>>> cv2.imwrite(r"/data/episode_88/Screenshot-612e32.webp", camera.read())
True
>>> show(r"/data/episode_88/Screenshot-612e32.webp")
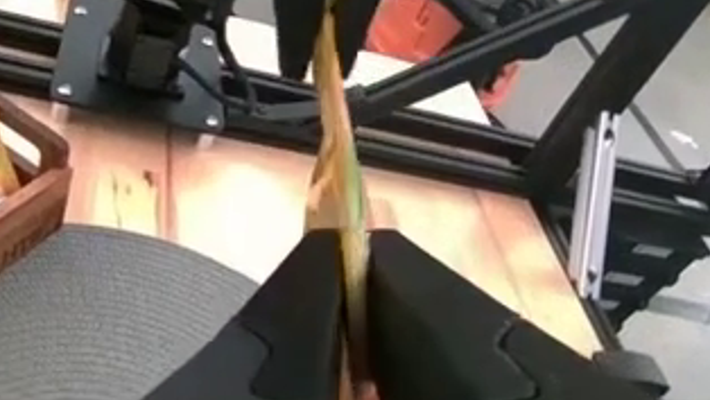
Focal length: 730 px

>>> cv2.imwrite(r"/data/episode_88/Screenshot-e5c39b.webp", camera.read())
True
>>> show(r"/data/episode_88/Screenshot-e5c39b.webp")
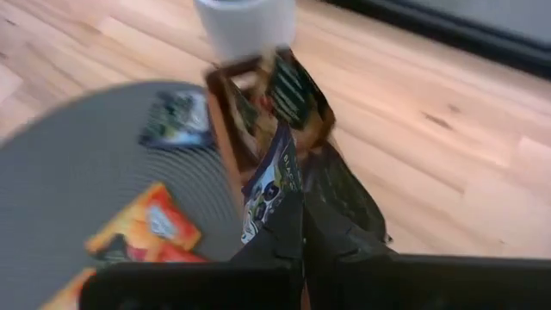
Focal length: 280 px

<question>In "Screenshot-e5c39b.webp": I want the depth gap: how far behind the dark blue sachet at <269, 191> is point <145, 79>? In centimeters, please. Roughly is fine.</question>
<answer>about 16 centimetres</answer>
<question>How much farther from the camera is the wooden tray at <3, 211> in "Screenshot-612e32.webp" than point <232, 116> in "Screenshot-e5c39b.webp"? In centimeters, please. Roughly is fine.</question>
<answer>16 centimetres</answer>
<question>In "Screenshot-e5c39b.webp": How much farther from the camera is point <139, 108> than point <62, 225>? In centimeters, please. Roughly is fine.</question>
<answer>about 4 centimetres</answer>
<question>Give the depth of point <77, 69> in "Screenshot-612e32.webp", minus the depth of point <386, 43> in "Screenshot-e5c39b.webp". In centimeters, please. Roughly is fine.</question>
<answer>22 centimetres</answer>
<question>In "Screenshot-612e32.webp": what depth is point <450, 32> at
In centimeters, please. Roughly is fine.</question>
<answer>about 206 centimetres</answer>
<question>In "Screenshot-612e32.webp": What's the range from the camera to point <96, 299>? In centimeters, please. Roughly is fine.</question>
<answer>about 41 centimetres</answer>
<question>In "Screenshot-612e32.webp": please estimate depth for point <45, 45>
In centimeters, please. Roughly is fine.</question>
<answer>about 53 centimetres</answer>
